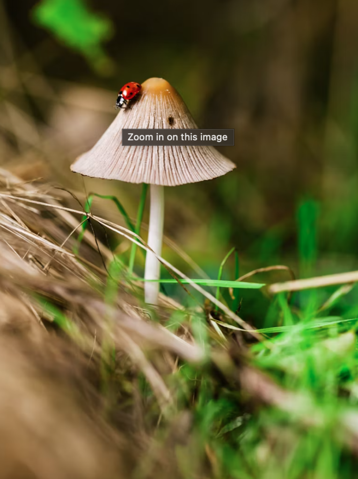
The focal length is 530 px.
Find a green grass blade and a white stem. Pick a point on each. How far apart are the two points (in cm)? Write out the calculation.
Green grass blade: pixel (209, 282), depth ≈ 10.3 cm
White stem: pixel (155, 243), depth ≈ 11.2 cm
Offset in the image plane ≈ 1.3 cm
Depth offset = 11.2 - 10.3 = 0.9 cm
Distance = √(offset in the image plane² + depth offset²) = √(1.3² + 0.9²) = 1.6 cm
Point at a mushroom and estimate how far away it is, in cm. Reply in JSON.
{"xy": [153, 160], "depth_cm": 10.2}
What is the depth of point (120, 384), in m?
0.089
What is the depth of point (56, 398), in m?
0.078
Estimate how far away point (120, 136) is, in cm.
10.6
